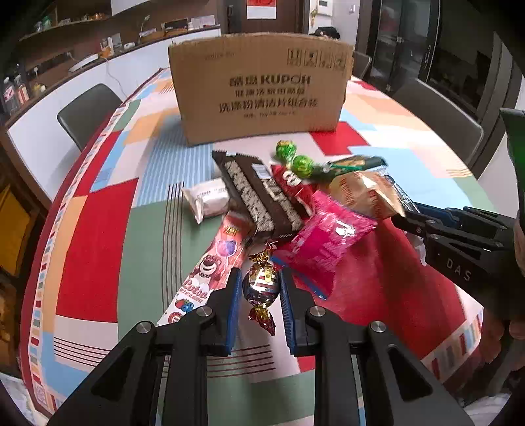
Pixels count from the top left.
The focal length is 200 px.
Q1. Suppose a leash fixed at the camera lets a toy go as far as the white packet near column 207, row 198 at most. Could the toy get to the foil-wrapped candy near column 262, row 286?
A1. yes

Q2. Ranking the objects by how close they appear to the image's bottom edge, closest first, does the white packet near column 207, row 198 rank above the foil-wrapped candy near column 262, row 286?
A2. no

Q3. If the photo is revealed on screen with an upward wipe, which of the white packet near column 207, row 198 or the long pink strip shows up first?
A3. the long pink strip

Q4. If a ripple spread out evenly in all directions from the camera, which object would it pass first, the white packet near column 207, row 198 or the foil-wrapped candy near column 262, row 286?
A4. the foil-wrapped candy

